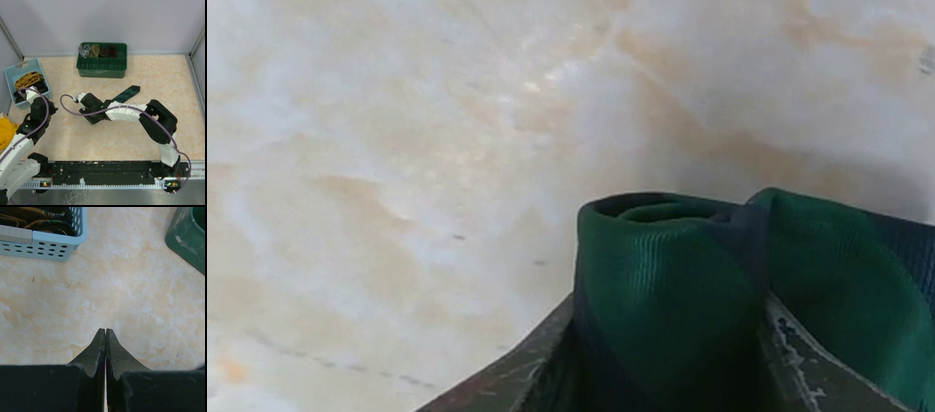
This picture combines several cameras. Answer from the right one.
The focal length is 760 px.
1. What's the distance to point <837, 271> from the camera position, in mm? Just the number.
153
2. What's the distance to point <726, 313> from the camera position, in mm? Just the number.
114
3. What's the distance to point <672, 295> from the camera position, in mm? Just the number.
111
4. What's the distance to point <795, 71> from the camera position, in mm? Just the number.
153
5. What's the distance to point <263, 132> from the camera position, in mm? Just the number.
172
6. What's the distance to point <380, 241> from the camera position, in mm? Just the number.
174
